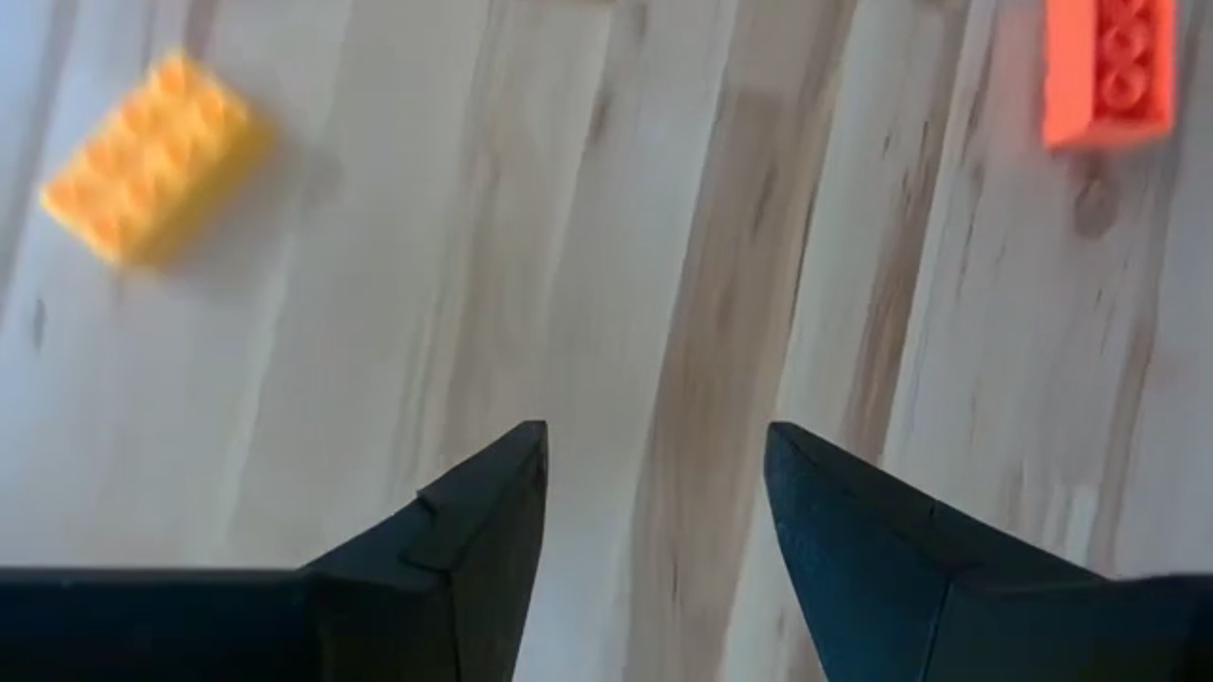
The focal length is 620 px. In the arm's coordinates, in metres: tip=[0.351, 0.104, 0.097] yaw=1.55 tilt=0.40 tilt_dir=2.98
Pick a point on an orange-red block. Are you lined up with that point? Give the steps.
Orange-red block: at (1109, 86)
Going straight down, the gripper lands at: (622, 413)
Offset right in the picture: about 0.171 m
Offset up in the picture: about 0.115 m
Picture right, in the arm's axes = (cos(yaw), sin(yaw)) = (cos(1.55), sin(1.55)) = (0.021, 1.000)
Picture up, in the arm's axes = (-sin(yaw), cos(yaw)) = (-1.000, 0.021)
Move = offset right * picture right + offset up * picture up = 0.171 * (0.021, 1.000) + 0.115 * (-1.000, 0.021) = (-0.111, 0.173) m
Goal = tip + move = (0.351, 0.104) + (-0.111, 0.173) = (0.240, 0.277) m
Distance to move = sqrt((-0.111)^2 + 0.173^2) = 0.206 m
Lined up (within 0.02 m)? 0.206 >= 0.02, so no
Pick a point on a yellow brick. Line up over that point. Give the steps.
Yellow brick: at (171, 152)
Going straight down, the gripper lands at: (622, 413)
Offset right in the picture: about -0.144 m
Offset up in the picture: about 0.084 m
Picture right, in the arm's axes = (cos(yaw), sin(yaw)) = (cos(1.55), sin(1.55)) = (0.021, 1.000)
Picture up, in the arm's axes = (-sin(yaw), cos(yaw)) = (-1.000, 0.021)
Move = offset right * picture right + offset up * picture up = -0.144 * (0.021, 1.000) + 0.084 * (-1.000, 0.021) = (-0.087, -0.142) m
Goal = tip + move = (0.351, 0.104) + (-0.087, -0.142) = (0.264, -0.038) m
Distance to move = sqrt((-0.087)^2 + (-0.142)^2) = 0.167 m
Lined up before moving (within 0.02 m)? 0.167 >= 0.02, so no
